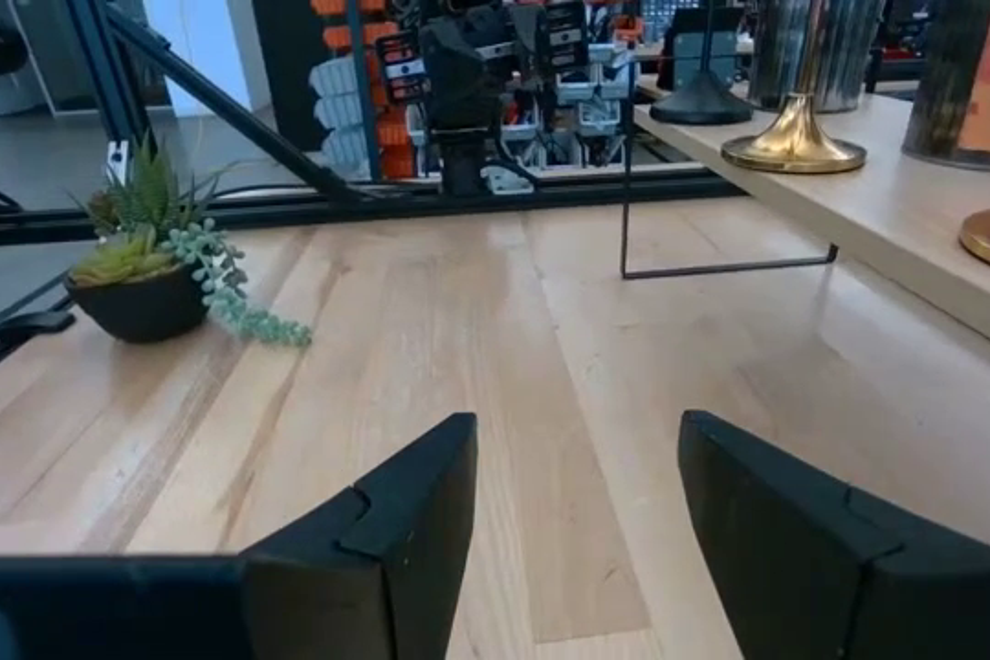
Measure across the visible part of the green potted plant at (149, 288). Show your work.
Physical size ≈ 11.1 cm
Endpoints: (96, 320), (226, 242)
Apparent size = √((226 - 96)² + (320 - 242)²) = 152 px
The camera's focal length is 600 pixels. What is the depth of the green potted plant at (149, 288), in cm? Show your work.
Distance from the camera = focal length × physical size / apparent size = 600 × 11.1 / 152 = 43.8 cm
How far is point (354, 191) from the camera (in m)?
0.714
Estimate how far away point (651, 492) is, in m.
0.305
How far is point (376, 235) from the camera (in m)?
0.674
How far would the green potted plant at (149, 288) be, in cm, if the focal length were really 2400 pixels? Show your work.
Distance from the camera = focal length × physical size / apparent size = 2400 × 11.1 / 152 = 175.3 cm
